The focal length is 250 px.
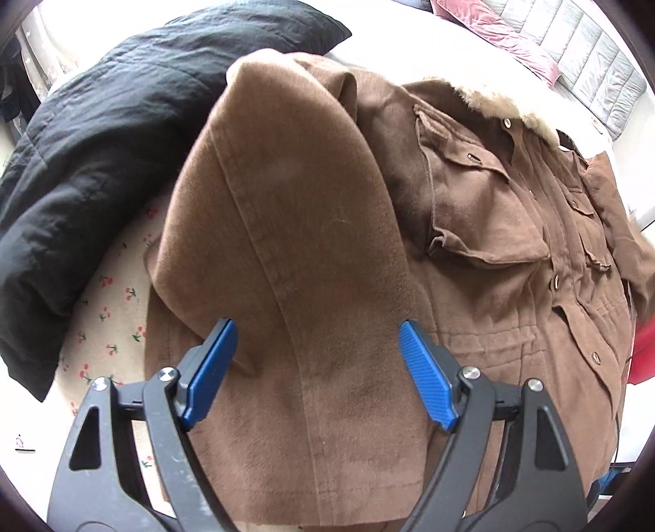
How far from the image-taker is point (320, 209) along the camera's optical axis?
122 mm

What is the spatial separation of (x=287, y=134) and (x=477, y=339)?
0.176 metres

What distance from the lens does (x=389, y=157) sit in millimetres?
170

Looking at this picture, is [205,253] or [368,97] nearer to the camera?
[205,253]

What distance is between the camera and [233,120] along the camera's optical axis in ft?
0.329

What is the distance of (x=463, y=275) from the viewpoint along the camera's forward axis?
0.163 metres

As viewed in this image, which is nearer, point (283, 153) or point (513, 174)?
point (283, 153)

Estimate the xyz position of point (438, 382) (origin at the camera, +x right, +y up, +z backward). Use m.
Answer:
(0.040, -0.041, -0.071)

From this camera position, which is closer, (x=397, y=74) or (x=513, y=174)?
(x=513, y=174)

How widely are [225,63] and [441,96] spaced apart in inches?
8.96

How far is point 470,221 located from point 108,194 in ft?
0.836

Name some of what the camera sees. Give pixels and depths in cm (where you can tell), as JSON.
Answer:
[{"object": "pale fur collar", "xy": [511, 107]}, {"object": "black padded coat", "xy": [102, 155]}, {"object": "cherry-print sheet", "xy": [107, 310], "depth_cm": 15.4}, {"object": "brown suede-like jacket", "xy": [491, 228], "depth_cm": 16.3}]

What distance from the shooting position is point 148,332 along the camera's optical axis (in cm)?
13.5

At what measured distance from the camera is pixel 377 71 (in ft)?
1.047

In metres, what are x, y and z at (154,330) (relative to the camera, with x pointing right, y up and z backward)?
(-0.110, -0.047, -0.136)

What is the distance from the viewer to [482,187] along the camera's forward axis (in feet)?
0.530

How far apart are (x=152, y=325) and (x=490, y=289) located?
243mm

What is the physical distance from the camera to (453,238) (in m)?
0.148
